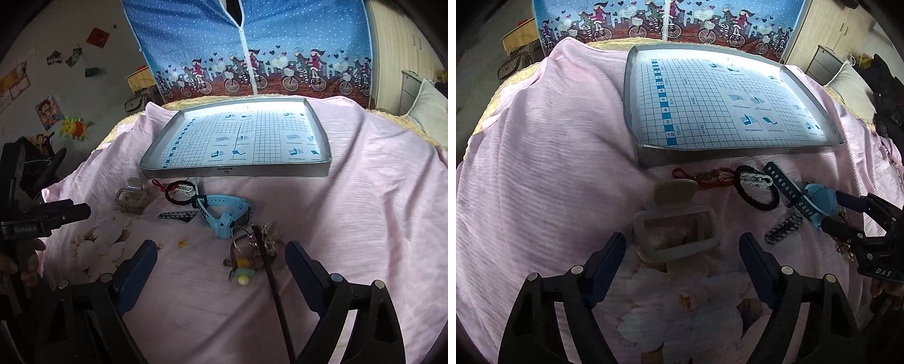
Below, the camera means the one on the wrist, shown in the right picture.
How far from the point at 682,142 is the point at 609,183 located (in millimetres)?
90

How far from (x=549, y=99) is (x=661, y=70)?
0.584 feet

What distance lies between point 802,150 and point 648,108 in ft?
0.677

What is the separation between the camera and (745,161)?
0.172m

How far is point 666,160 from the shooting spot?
0.148 meters

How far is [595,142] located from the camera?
14.9cm

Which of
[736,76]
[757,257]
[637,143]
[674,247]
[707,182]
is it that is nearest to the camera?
[757,257]

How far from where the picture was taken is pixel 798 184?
17.3cm

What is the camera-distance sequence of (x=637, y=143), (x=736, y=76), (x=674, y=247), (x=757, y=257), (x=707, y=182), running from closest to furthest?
(x=757, y=257)
(x=674, y=247)
(x=637, y=143)
(x=707, y=182)
(x=736, y=76)

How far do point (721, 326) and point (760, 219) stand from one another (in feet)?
0.315

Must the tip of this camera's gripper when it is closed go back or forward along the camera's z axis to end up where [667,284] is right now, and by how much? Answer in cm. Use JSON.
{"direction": "back", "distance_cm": 3.0}

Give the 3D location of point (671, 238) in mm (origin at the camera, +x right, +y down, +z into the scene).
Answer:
(-8, 39, 131)

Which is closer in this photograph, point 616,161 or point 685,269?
point 685,269

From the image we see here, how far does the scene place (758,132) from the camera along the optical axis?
202 mm

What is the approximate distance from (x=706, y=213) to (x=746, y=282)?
0.196 ft

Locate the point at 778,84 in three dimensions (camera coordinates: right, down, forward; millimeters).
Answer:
(209, -225, 276)

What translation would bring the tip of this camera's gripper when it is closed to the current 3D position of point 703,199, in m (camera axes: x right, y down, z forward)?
(0.020, -0.025, 0.023)

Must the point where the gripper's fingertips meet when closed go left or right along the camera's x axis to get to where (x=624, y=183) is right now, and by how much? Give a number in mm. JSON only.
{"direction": "left", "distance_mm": 47}

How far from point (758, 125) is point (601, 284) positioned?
0.789 ft

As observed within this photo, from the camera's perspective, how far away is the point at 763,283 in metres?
0.069

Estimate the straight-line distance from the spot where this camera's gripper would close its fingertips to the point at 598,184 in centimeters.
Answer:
7.8

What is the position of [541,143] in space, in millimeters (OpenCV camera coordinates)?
(-147, -49, 133)

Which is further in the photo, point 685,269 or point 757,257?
point 685,269

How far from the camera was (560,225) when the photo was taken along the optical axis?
4.00 inches

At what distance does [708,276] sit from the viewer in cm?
10.2

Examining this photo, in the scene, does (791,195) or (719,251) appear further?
(791,195)

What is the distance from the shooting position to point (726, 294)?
9.6 cm
